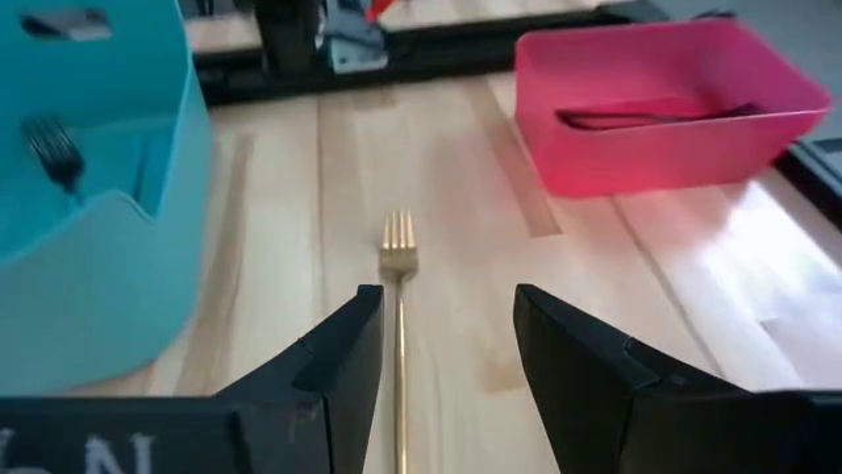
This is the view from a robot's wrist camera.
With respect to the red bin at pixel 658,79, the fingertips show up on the left side of the frame.
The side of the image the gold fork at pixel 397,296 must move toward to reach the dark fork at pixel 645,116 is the right.
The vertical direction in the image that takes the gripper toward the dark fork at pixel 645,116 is up.
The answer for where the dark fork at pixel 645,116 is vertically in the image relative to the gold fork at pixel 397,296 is up.
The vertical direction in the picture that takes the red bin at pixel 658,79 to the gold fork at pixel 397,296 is down.
